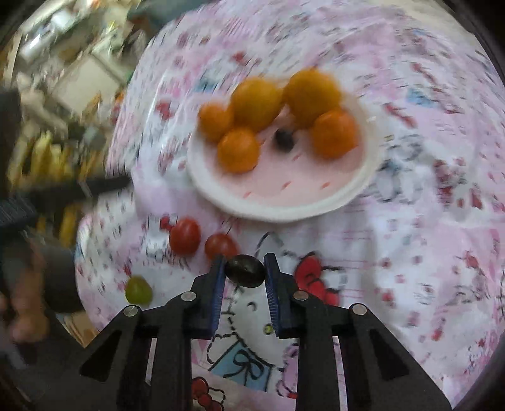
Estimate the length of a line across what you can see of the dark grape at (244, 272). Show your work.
Physical size ≈ 2.0 cm
Edge pixels: (241, 286), (249, 255)
Apparent size = √((249 − 241)² + (286 − 255)²) = 32 px
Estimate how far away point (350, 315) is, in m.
0.063
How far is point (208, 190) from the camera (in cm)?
16.7
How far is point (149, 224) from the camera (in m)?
0.207
